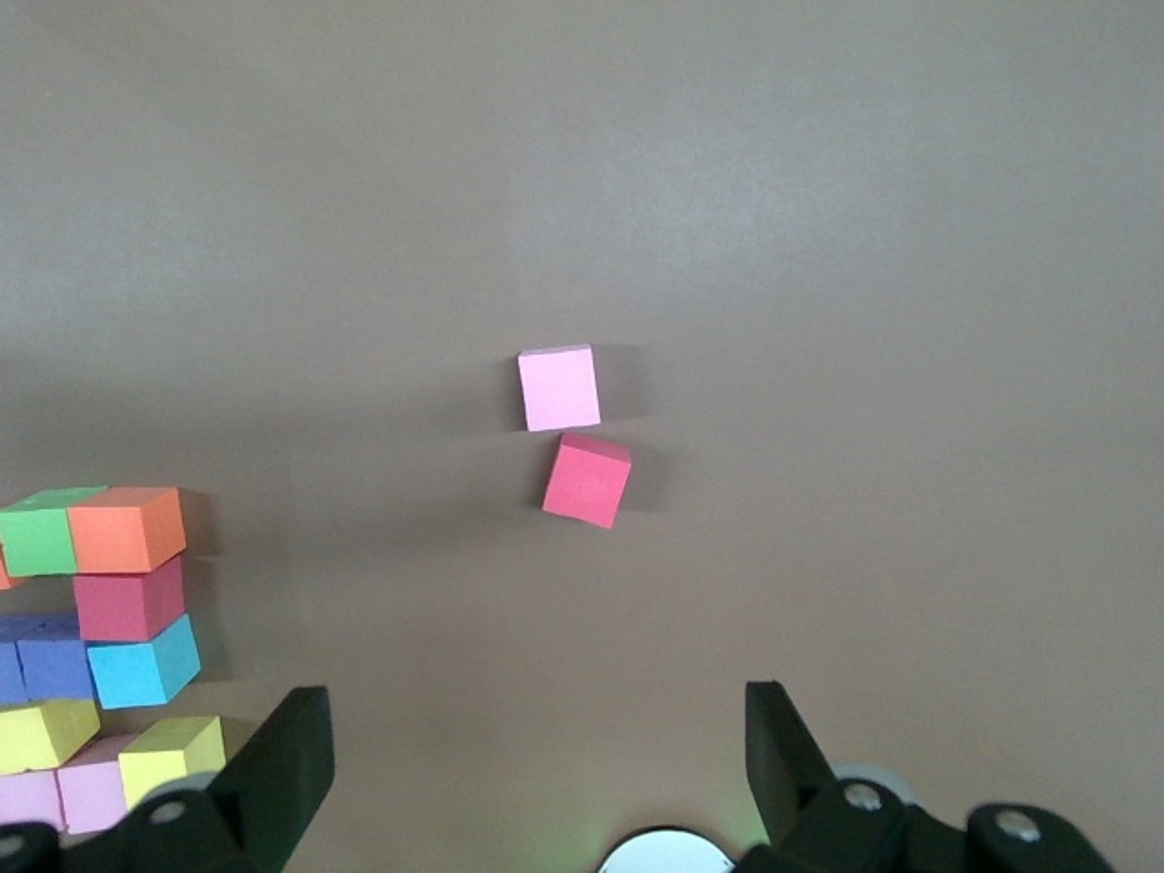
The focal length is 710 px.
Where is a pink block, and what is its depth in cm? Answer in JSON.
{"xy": [592, 468], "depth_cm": 58.1}
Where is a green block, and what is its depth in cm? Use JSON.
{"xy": [33, 526], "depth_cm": 59.1}
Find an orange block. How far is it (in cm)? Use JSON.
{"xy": [128, 528], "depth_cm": 59.1}
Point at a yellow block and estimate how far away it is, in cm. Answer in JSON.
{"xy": [179, 746], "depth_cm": 64.4}
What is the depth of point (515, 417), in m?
0.63
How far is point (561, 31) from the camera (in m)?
0.56
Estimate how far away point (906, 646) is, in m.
0.68
